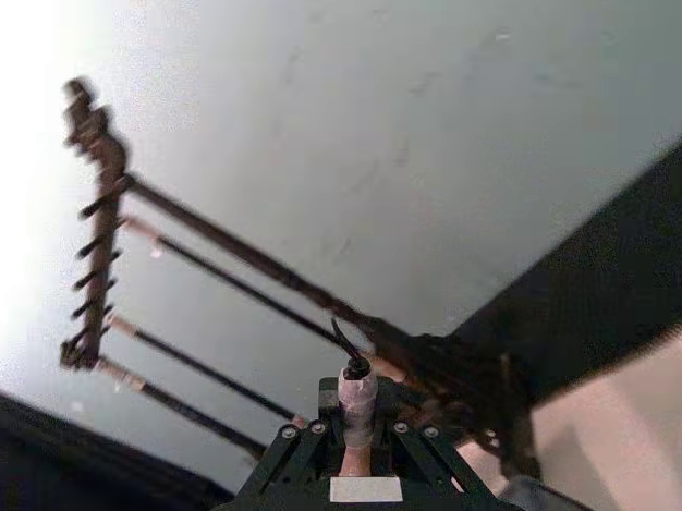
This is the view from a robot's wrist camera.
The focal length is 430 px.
nearer of pixel (625, 87) and pixel (374, 179) - Pixel (625, 87).
camera range to pixel (417, 149) - 37.9 cm.
depth of pixel (381, 460) - 14.3 cm.
distance from pixel (575, 287) to pixel (391, 138) - 19.5 cm.
